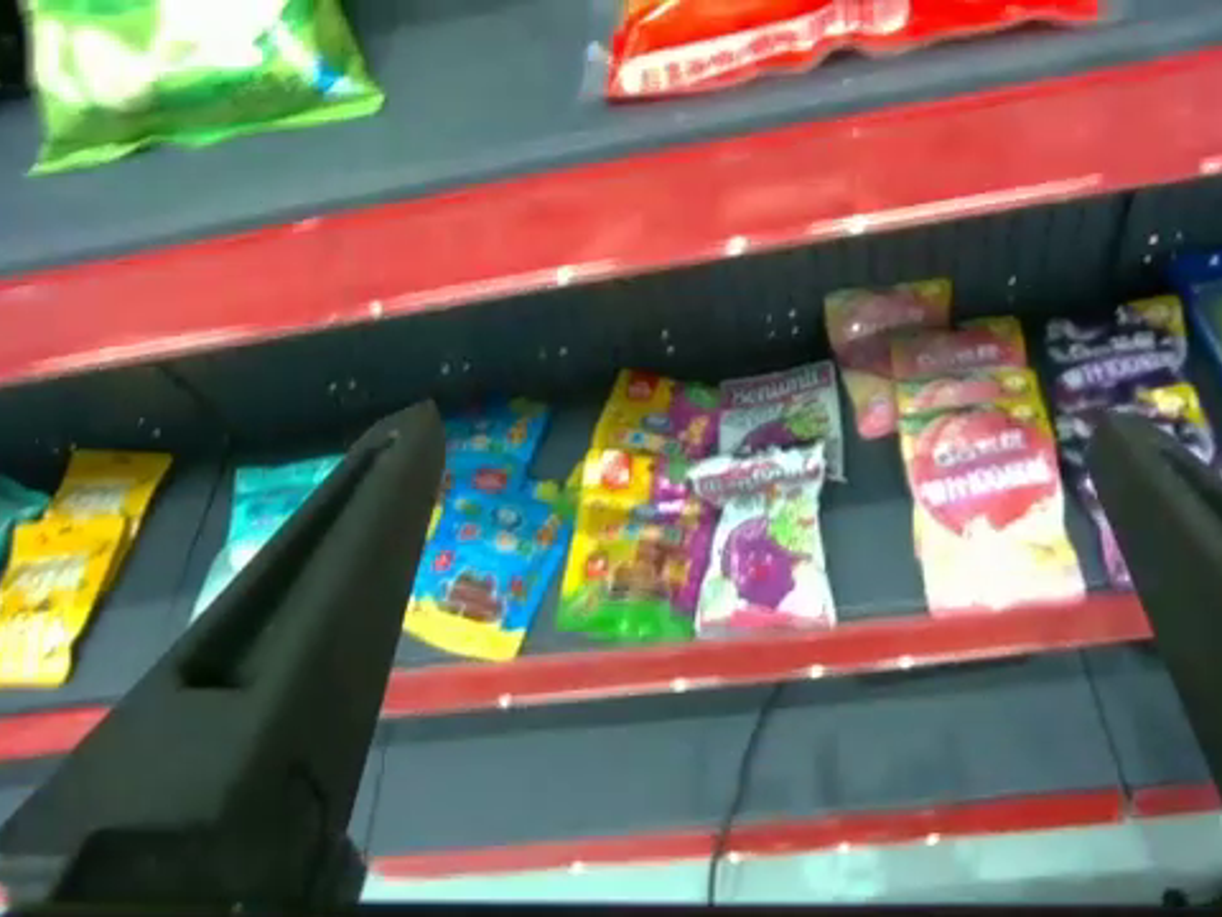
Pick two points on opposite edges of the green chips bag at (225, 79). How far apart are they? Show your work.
Actual size ~ 13.3 cm
Edge pixels: (36, 86), (367, 75)
Size in the image = sqrt((367 - 36)**2 + (86 - 75)**2) = 331 px
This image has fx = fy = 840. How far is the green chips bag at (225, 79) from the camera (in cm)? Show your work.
Depth = focal length * actual size / size in the image = 840 * 13.3 / 331 = 33.8 cm
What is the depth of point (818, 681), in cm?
98.9
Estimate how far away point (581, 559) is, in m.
0.664
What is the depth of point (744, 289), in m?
0.735
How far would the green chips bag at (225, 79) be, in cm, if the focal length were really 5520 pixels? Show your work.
Depth = focal length * actual size / size in the image = 5520 * 13.3 / 331 = 221.8 cm
